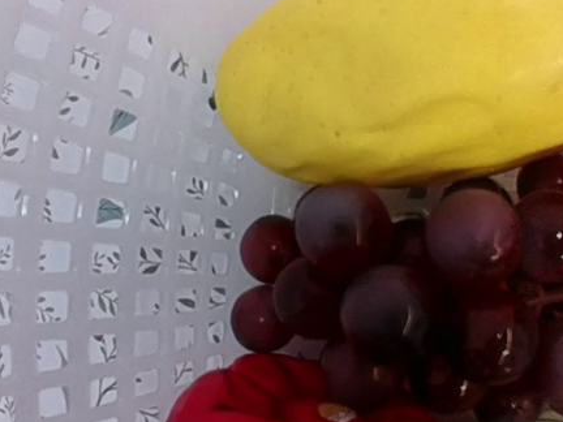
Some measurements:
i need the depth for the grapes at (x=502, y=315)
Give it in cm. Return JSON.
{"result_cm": 7.6}
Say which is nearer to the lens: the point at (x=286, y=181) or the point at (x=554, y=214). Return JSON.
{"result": "point at (x=554, y=214)"}
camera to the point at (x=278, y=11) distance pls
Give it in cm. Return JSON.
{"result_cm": 9.3}
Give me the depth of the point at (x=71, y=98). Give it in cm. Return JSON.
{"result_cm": 8.5}
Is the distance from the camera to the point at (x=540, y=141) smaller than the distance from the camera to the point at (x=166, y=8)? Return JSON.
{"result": true}
